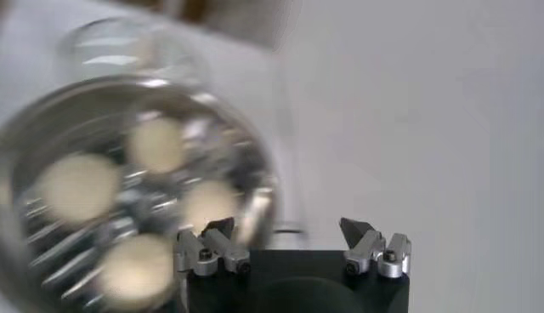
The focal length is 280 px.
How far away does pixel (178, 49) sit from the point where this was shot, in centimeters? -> Maybe 68 centimeters.
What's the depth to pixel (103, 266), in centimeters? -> Roughly 30 centimeters from the viewpoint.
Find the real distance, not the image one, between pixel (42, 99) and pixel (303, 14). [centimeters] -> approx 62 centimeters
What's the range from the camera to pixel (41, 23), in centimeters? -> I'd say 56 centimeters.
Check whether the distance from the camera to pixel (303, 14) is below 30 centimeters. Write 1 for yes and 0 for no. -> 0
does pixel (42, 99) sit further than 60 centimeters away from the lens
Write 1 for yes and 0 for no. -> 0
